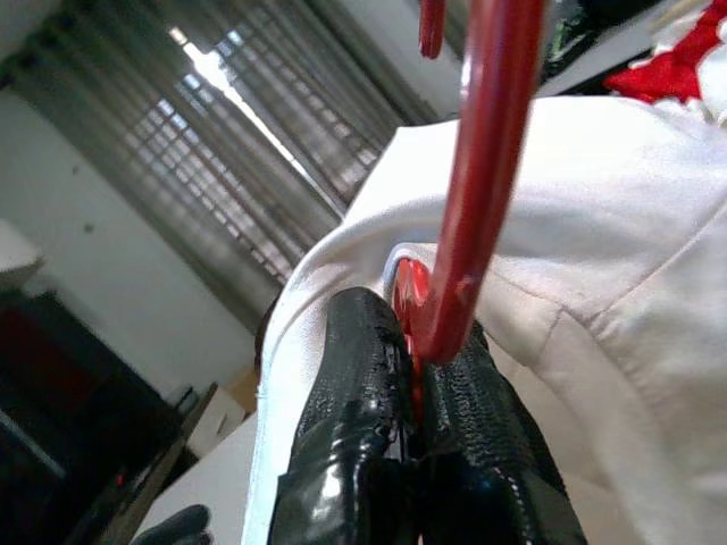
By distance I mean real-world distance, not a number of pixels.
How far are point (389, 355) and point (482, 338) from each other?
2.0cm

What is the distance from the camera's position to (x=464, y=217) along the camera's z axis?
0.068 metres

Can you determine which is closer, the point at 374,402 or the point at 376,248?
the point at 374,402

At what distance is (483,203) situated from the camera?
0.066 meters

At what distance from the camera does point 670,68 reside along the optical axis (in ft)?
2.242

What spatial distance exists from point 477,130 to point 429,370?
0.035m

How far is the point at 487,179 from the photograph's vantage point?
64mm

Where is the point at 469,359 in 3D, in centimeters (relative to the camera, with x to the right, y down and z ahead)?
(1.6, 1.4, 6.9)

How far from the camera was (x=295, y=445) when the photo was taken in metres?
0.062

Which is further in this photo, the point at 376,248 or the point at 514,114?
the point at 376,248

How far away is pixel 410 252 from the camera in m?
0.105

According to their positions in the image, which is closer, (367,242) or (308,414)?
(308,414)

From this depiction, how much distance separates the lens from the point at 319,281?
5.13 inches

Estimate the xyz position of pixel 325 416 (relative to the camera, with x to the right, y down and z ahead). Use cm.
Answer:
(-0.5, 2.0, 6.1)

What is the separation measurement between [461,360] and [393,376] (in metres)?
0.011

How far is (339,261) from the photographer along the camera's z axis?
0.132 meters
